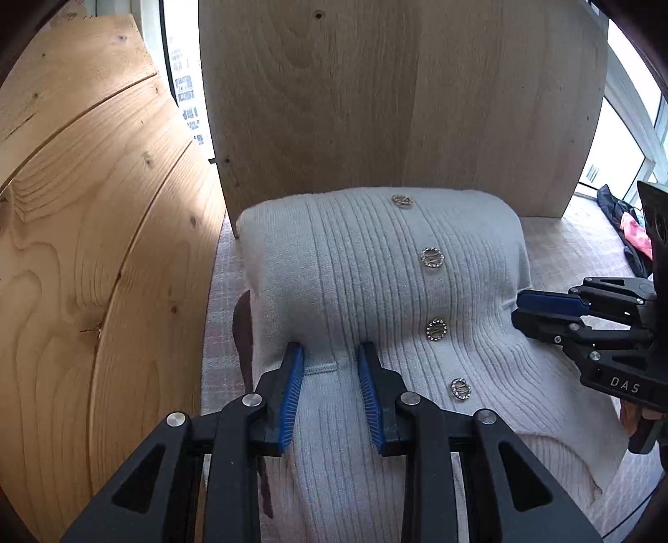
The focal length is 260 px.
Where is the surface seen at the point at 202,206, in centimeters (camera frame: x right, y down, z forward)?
(-13.8, -8.4, 24.0)

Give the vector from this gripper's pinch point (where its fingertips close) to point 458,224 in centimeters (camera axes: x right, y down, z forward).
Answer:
(7.3, -6.9, 0.3)

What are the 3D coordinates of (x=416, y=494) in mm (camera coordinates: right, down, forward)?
(19, 48, 41)

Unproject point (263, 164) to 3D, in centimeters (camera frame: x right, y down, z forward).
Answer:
(-6.0, -10.5, 20.3)

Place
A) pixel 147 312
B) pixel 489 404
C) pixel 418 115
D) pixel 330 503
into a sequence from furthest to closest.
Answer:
1. pixel 418 115
2. pixel 147 312
3. pixel 489 404
4. pixel 330 503

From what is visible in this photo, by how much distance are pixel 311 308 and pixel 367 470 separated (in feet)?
0.253

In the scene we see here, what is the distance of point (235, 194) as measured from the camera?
0.220m

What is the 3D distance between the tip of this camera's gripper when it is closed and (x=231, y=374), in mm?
104

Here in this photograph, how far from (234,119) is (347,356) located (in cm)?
19.5

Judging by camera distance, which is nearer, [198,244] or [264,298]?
[264,298]

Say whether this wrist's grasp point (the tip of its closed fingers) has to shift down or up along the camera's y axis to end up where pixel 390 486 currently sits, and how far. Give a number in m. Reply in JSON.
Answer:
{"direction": "down", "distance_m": 0.050}

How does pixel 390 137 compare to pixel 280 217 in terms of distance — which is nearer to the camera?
pixel 280 217

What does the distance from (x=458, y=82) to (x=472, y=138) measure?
0.065 m

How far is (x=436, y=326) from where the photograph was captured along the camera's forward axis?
4.90 inches

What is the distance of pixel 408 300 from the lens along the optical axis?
118mm

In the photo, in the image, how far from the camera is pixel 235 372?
18.6 cm

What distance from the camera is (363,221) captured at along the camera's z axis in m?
0.127

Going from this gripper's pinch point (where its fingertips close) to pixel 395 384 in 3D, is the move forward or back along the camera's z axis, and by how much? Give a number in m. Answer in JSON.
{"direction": "back", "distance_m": 0.043}

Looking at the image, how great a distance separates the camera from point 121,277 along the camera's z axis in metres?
0.122

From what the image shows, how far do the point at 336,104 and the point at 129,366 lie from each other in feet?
0.790

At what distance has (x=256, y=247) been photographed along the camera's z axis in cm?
12.6

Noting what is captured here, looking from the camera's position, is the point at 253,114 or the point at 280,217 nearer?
the point at 280,217

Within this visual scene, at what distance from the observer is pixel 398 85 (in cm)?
16.3

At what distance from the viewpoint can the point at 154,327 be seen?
0.145 m

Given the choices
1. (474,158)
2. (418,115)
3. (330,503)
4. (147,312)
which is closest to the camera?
(330,503)

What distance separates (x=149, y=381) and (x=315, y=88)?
24.4 centimetres

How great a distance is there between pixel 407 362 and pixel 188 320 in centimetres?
17.0
